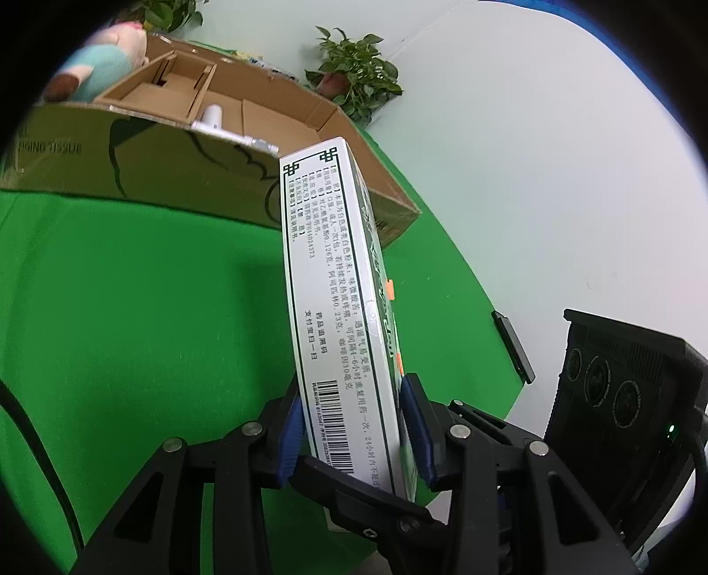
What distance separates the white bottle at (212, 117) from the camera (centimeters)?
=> 19.5
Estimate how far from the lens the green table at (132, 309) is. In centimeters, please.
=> 11.1
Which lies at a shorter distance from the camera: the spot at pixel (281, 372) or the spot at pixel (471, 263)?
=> spot at pixel (281, 372)
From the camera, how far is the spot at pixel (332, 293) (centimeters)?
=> 10.6
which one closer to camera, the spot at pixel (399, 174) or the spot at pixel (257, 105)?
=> spot at pixel (257, 105)
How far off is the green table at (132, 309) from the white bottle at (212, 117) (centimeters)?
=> 20.9
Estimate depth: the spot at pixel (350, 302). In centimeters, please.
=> 10.4
